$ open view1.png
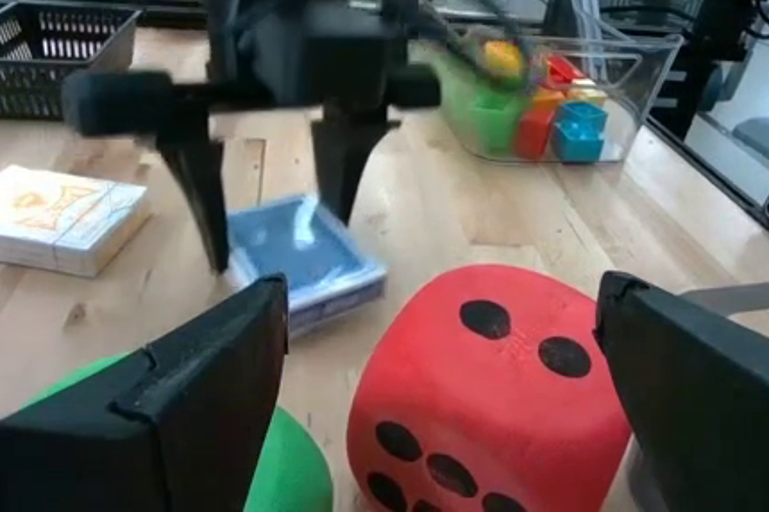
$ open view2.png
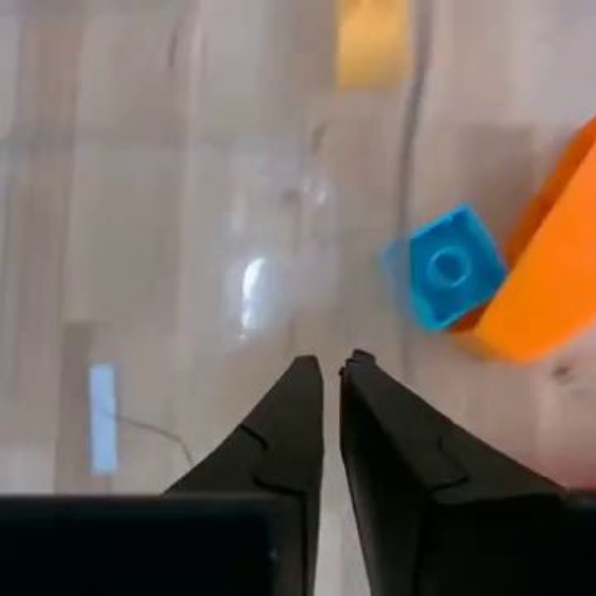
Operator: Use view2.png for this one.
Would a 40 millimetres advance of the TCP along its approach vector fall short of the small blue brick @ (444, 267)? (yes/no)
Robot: yes
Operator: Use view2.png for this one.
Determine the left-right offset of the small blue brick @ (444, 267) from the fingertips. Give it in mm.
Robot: Should be 42 millimetres to the right.
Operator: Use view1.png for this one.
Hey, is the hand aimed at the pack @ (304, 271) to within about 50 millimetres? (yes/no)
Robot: no
